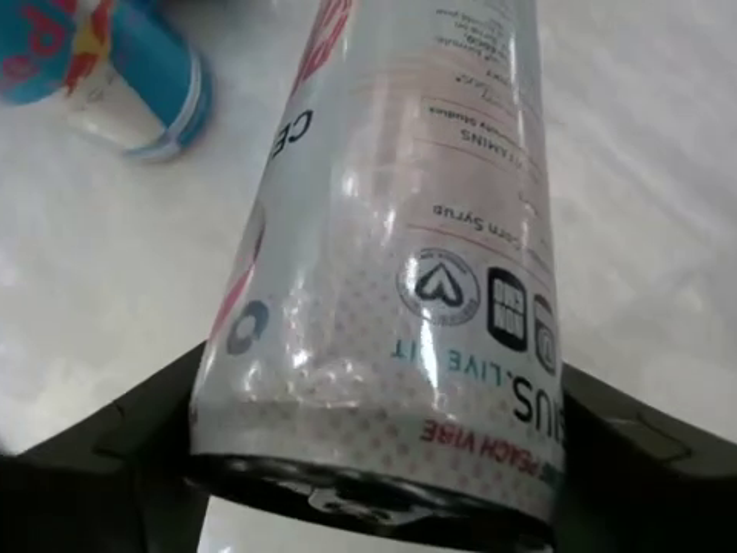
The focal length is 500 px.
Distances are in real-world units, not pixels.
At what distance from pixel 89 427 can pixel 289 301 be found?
0.031 meters

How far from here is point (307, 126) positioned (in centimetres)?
8.6

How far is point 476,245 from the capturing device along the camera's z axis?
0.237 feet

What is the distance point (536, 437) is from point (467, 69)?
58mm

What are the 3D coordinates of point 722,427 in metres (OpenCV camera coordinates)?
(0.104, 0.045, 0.157)

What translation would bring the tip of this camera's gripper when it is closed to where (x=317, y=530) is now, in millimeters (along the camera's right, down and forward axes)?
(-19, 75, 71)

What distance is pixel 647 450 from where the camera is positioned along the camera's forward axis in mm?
66

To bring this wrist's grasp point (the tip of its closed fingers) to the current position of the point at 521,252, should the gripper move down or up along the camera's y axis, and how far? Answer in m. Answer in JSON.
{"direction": "up", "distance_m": 0.022}

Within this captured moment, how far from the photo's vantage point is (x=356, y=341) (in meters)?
0.065

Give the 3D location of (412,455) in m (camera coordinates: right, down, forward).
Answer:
(0.005, 0.021, 0.059)

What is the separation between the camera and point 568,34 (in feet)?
0.558

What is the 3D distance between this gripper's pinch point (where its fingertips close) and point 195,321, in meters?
0.109

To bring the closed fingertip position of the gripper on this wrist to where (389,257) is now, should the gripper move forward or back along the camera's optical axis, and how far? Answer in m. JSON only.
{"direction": "back", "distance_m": 0.040}

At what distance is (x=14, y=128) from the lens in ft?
0.710

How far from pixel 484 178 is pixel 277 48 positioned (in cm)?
14.6

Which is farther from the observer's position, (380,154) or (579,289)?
(579,289)

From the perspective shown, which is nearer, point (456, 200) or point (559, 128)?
point (456, 200)

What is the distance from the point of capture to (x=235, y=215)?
192 mm

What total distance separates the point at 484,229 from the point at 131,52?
12.9 cm

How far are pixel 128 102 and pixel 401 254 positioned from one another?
12.7 cm

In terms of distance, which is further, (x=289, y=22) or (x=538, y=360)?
(x=289, y=22)

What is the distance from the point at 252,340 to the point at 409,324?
2.2cm

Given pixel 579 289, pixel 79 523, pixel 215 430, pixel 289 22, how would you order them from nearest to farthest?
pixel 79 523 < pixel 215 430 < pixel 579 289 < pixel 289 22

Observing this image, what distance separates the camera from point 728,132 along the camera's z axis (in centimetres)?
16.0

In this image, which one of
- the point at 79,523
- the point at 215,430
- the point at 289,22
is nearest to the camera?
the point at 79,523

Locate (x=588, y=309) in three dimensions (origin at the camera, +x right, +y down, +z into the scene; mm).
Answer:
(70, 11, 166)

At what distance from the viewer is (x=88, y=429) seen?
0.200 feet
